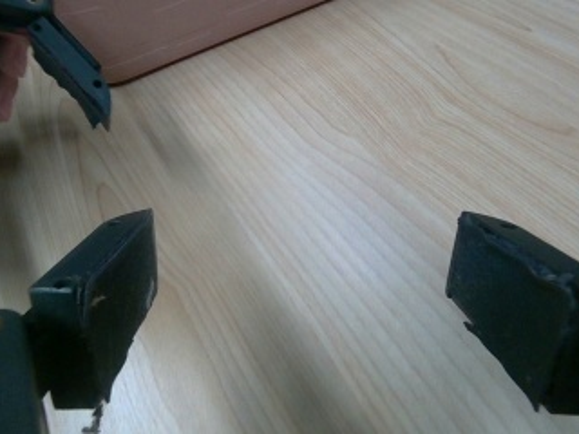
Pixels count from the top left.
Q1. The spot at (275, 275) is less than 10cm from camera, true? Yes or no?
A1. no

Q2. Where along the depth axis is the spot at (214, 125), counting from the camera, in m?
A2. The depth is 0.230m.

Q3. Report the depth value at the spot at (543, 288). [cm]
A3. Its depth is about 7.2cm.

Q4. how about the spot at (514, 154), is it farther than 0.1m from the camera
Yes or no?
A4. yes

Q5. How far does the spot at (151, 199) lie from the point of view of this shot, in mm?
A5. Roughly 202mm.

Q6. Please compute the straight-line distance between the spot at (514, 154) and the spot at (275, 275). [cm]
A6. Roughly 13.8cm.

